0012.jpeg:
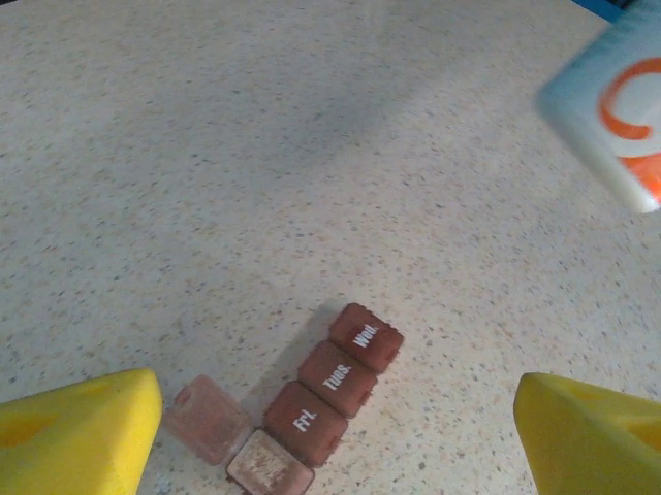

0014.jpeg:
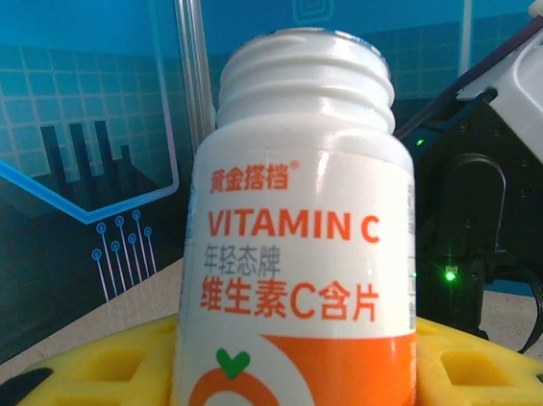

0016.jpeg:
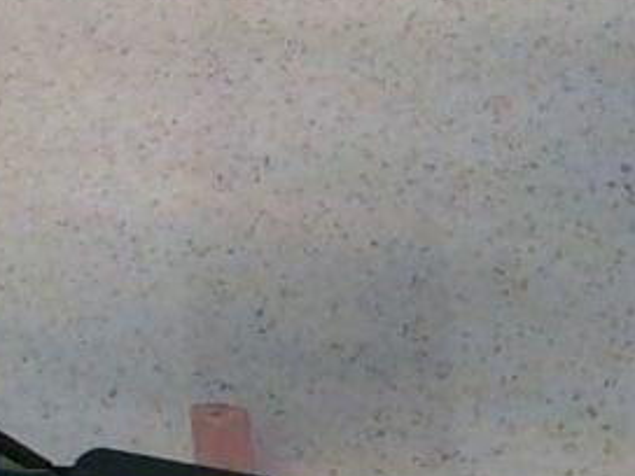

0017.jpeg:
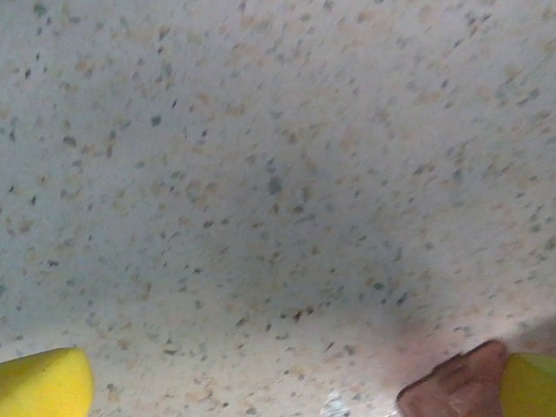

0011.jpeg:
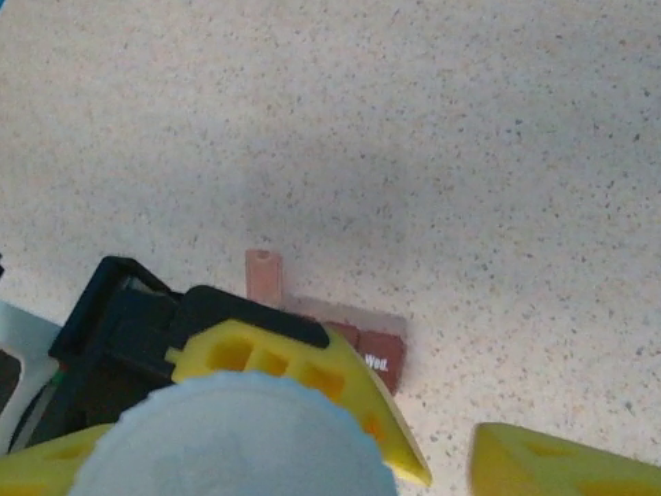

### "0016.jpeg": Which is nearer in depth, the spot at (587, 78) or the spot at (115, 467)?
the spot at (115, 467)

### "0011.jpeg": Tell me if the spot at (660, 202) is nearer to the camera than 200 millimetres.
no

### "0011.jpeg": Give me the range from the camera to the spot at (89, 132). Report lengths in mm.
503 millimetres

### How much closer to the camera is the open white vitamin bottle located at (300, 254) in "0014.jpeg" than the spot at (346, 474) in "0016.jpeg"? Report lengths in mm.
335 millimetres

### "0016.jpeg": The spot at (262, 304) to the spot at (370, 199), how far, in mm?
71 millimetres

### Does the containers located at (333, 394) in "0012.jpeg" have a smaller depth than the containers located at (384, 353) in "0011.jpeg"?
yes

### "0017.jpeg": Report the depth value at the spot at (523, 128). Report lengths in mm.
121 millimetres

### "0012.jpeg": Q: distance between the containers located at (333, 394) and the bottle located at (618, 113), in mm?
177 millimetres

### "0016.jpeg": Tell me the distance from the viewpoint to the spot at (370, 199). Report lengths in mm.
443 millimetres

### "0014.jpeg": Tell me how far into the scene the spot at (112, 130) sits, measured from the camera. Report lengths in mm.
632 millimetres

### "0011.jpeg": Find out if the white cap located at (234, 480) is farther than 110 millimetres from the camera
no

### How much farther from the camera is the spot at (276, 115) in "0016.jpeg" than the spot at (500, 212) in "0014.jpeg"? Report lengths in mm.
295 millimetres

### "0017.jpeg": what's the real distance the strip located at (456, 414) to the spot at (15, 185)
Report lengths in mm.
150 millimetres

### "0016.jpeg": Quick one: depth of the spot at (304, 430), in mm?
402 millimetres

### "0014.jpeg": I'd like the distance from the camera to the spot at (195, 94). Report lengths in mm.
769 millimetres

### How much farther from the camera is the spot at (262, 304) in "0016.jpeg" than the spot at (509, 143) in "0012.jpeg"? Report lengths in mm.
80 millimetres

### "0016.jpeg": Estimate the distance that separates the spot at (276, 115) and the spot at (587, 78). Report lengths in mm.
152 millimetres

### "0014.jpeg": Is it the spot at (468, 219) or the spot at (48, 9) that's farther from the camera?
the spot at (48, 9)

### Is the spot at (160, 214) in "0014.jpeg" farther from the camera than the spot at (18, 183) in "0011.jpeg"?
yes

